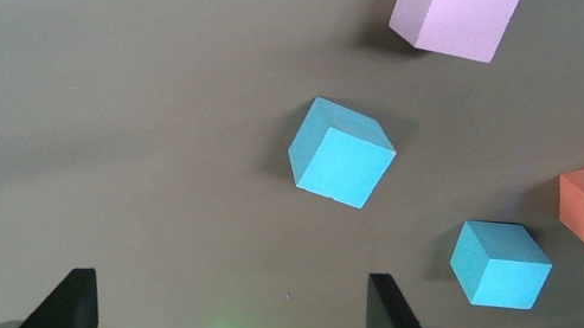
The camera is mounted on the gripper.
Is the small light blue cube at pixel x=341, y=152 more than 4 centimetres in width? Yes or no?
Yes
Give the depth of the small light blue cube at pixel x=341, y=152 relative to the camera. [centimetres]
35.7
